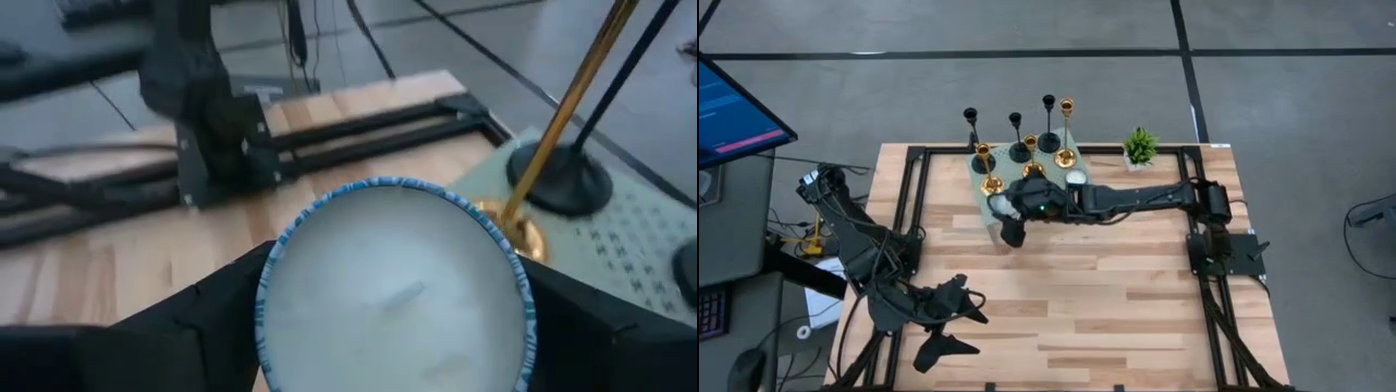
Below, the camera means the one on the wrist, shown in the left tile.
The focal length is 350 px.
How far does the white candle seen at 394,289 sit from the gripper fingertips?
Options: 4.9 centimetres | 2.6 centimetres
2.6 centimetres
